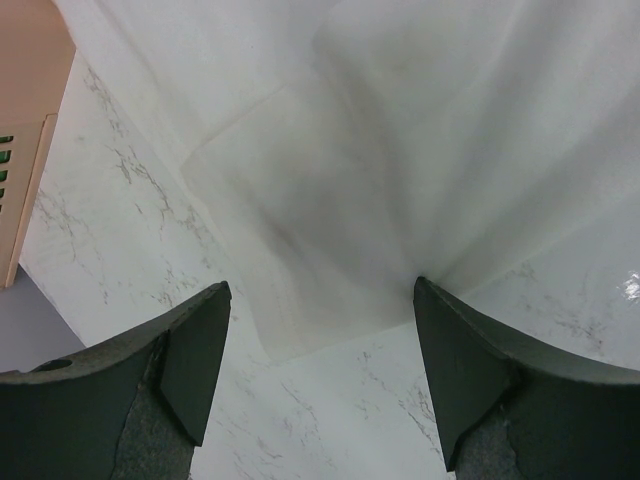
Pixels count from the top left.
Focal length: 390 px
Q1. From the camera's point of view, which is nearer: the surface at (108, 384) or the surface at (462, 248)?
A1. surface at (108, 384)

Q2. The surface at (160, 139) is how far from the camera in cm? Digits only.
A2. 19.4

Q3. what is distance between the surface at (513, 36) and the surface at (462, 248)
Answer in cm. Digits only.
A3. 6.7

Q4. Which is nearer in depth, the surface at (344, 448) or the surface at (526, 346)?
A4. surface at (526, 346)

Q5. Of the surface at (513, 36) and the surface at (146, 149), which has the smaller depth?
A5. surface at (513, 36)

